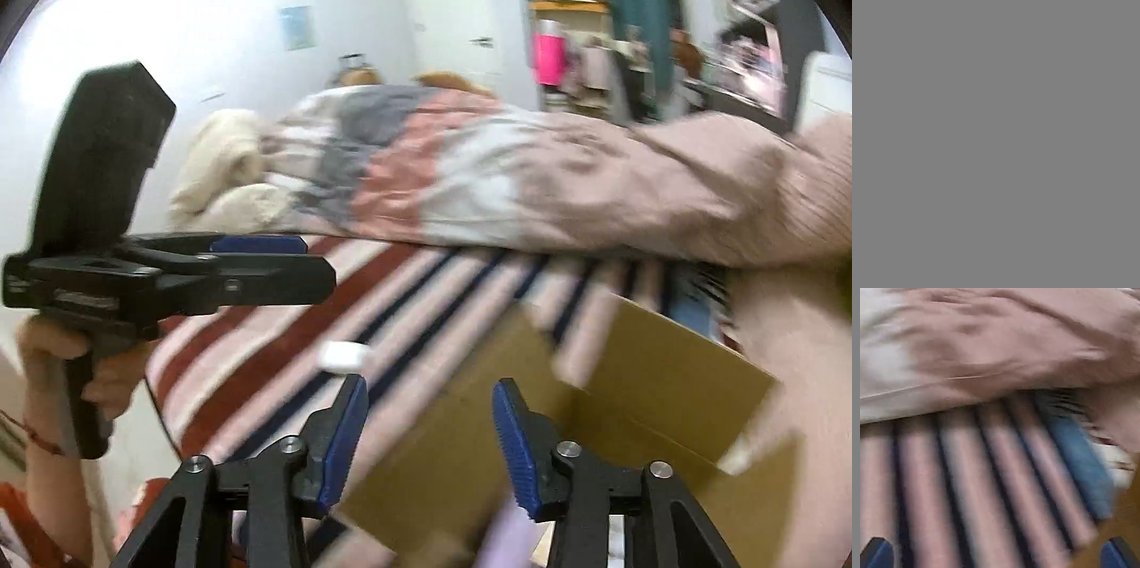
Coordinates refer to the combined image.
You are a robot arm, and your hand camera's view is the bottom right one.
Tell me the distance between the camera and point (957, 391).

About 47.9 cm

the striped bedspread located at (922, 519) or point (990, 396) nearer to camera

The striped bedspread located at (922, 519)

Please report the distance between the lens and point (1045, 458).

About 50.8 cm

How far off is point (1050, 454) from whoever took this picture?

About 52.1 cm

what is distance of point (1059, 407) to the camera

About 64.7 cm

In the actual world, the striped bedspread located at (922, 519) is how far from point (1045, 458)?

About 23.4 cm

